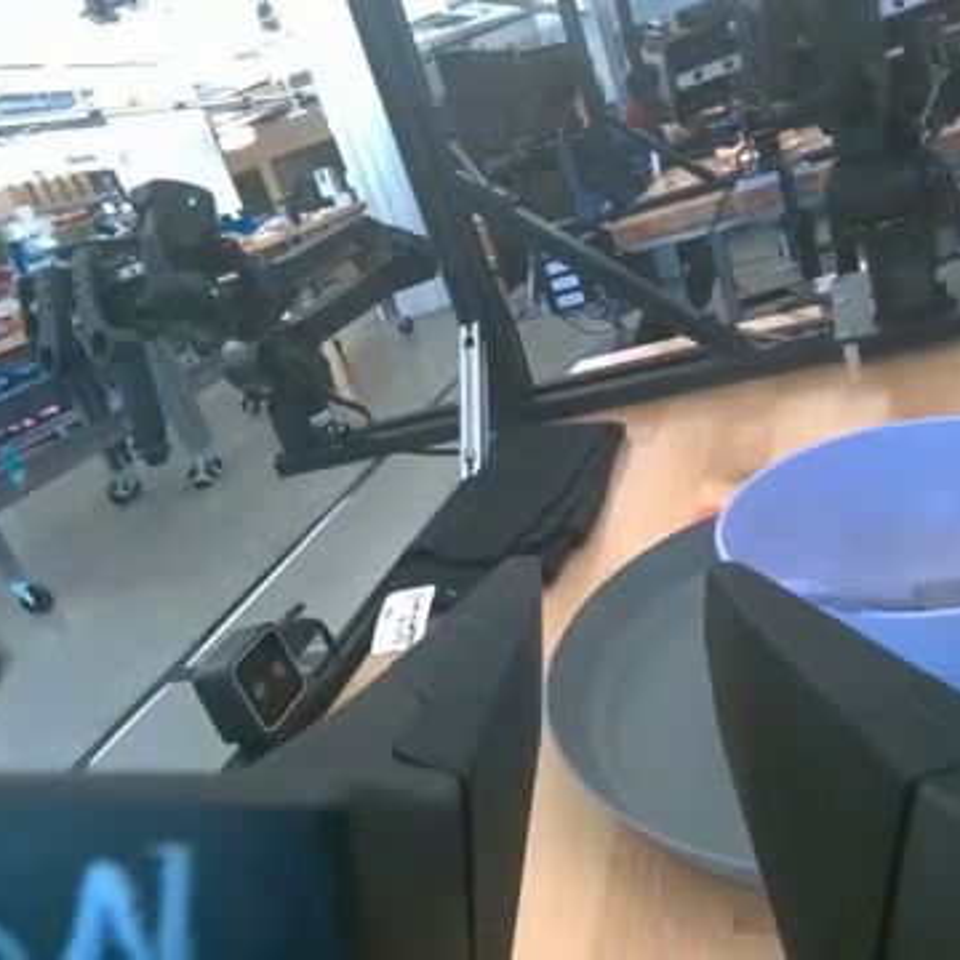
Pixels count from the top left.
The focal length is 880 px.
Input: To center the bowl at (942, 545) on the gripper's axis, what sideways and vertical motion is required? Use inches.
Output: Move 6.5 in to the right and 4.2 in down.
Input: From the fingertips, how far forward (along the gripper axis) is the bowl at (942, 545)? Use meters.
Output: That'd be 0.252 m.
